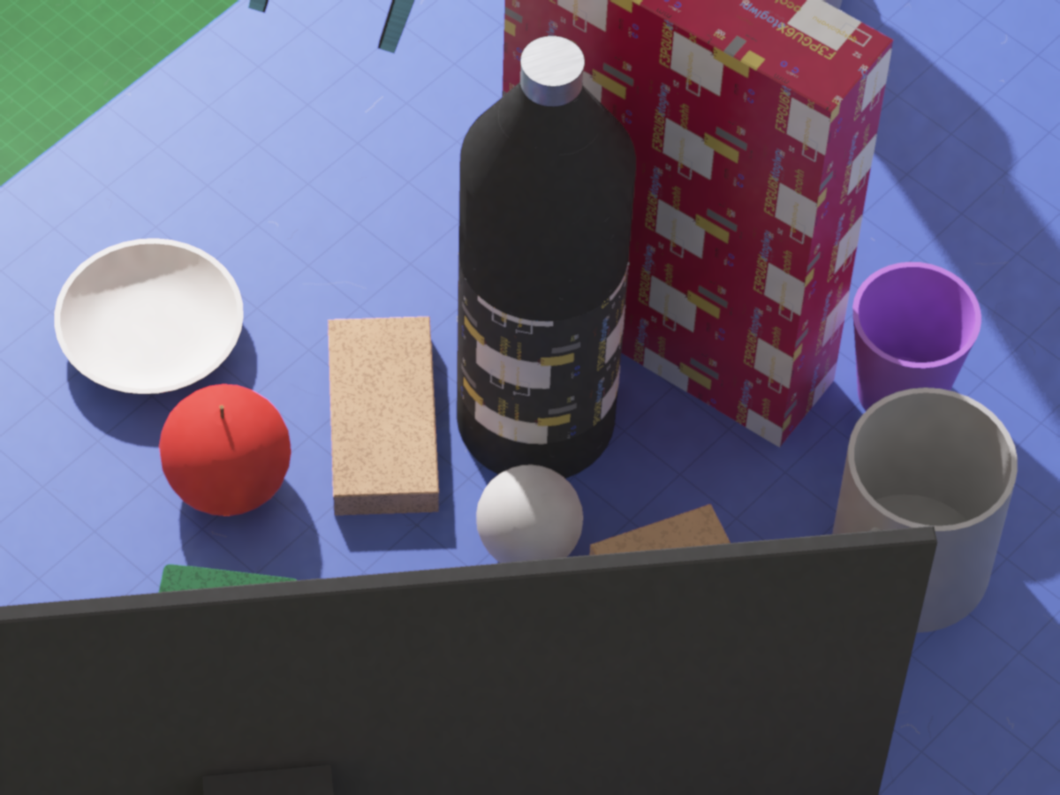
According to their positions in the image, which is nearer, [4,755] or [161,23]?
[4,755]

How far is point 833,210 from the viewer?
1786 mm

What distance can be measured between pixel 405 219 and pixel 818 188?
13.79 inches

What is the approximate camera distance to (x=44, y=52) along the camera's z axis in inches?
124.78

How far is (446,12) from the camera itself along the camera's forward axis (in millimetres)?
2107

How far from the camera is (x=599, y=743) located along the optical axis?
1.53 metres

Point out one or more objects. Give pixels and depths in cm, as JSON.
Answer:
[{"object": "box", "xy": [732, 183], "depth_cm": 178.7}, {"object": "mug", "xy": [933, 483], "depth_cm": 191.0}]

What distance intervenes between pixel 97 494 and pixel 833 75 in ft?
1.58

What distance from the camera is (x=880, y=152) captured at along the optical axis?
6.748ft

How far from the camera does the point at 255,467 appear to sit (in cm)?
186.6

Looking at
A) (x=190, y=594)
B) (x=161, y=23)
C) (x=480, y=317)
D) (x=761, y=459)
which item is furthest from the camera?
(x=161, y=23)

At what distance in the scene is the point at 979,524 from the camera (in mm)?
1799

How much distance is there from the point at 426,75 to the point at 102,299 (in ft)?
0.81

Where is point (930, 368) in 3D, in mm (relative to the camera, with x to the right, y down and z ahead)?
(214, -15, 1884)

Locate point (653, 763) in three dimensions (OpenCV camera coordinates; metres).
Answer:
(0.054, 0.161, 1.552)

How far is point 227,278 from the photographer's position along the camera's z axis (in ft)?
6.47

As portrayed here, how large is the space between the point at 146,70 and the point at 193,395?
131.8 centimetres

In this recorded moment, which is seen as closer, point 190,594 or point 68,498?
point 190,594
